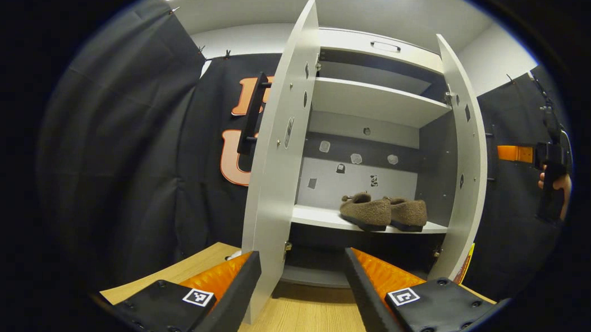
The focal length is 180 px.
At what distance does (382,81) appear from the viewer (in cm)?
65.1

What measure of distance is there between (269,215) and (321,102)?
1.981 ft

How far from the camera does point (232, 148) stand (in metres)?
0.910

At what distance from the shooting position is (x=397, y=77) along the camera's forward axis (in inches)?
22.94

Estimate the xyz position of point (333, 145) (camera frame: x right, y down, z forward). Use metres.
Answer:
(0.161, -0.100, 0.753)

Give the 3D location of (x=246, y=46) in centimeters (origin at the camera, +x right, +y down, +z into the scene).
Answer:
(-39.0, -106.1, 107.4)

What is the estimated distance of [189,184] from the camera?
877 mm

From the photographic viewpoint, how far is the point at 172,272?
445mm

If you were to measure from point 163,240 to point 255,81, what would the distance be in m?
1.165

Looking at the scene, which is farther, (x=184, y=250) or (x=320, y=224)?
(x=184, y=250)

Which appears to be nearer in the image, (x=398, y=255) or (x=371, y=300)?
(x=371, y=300)

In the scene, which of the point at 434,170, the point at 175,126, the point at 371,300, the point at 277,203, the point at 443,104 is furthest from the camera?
the point at 175,126

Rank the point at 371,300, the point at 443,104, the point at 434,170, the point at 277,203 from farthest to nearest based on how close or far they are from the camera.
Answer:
1. the point at 434,170
2. the point at 443,104
3. the point at 277,203
4. the point at 371,300

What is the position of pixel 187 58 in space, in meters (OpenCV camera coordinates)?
(-0.661, -0.747, 0.745)

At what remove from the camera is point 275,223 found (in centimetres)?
28.4

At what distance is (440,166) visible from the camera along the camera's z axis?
508mm

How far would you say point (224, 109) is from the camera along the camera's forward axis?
95.5 centimetres

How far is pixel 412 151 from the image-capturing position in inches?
27.66

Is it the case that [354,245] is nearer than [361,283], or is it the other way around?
[361,283]

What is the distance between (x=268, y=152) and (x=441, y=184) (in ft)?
2.065

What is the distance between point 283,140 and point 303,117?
16.6cm

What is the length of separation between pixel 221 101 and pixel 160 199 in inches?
28.62

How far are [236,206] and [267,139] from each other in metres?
0.816
